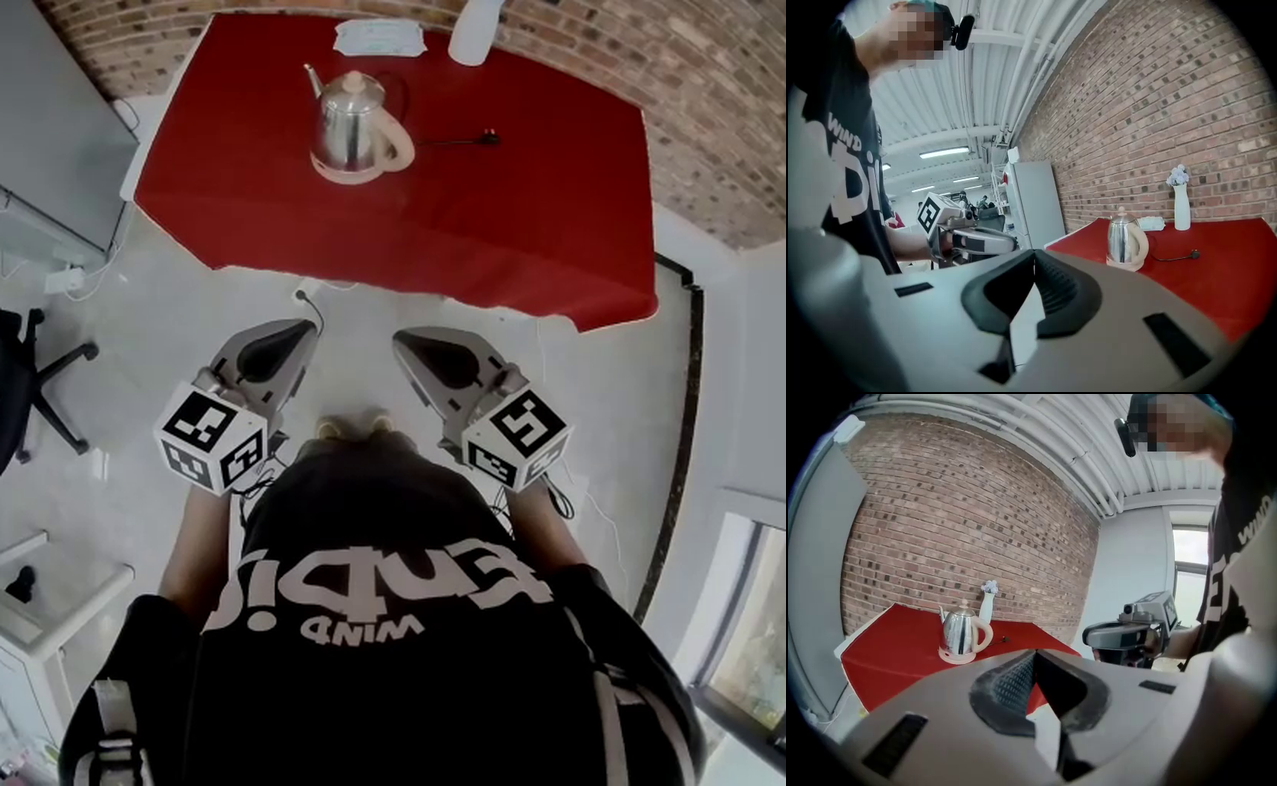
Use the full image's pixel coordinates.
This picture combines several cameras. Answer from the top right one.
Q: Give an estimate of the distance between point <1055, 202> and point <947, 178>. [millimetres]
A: It's about 4212 mm.
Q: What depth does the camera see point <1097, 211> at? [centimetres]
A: Point <1097, 211> sits about 102.0 cm away.
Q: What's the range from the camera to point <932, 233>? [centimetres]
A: Point <932, 233> sits about 15.6 cm away.
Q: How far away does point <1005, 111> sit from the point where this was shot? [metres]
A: 1.746 m.
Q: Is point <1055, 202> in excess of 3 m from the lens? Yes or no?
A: no
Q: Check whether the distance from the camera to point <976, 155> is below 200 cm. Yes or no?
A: no
